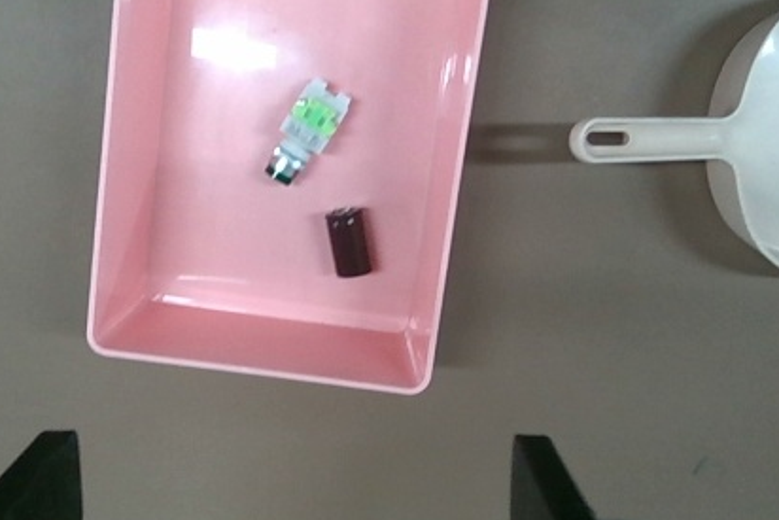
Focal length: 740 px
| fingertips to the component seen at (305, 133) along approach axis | 39.5 centimetres. |
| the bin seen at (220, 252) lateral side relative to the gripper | Left. |
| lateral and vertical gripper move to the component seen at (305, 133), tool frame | Left 1.8 centimetres, up 7.9 centimetres. |
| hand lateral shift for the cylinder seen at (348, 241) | Right 1.5 centimetres. |
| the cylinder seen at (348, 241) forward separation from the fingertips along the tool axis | 41.2 centimetres. |
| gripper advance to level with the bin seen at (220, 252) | 43.2 centimetres. |
